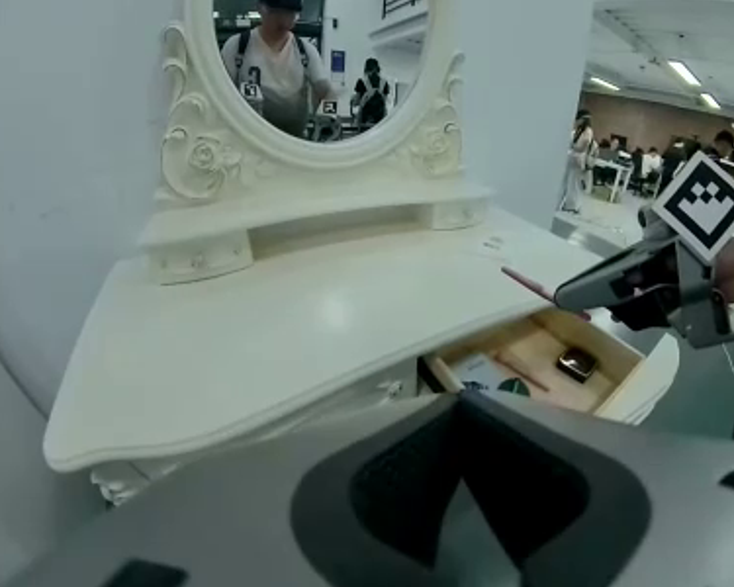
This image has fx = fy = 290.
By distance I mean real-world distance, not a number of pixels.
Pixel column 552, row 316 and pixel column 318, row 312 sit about 46.4 centimetres from each other.
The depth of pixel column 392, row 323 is 41.8 centimetres.
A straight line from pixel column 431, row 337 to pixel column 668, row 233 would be 30.0 centimetres long.
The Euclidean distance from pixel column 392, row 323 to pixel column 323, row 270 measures 18.5 centimetres.
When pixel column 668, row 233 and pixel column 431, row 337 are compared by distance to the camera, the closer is pixel column 668, row 233.
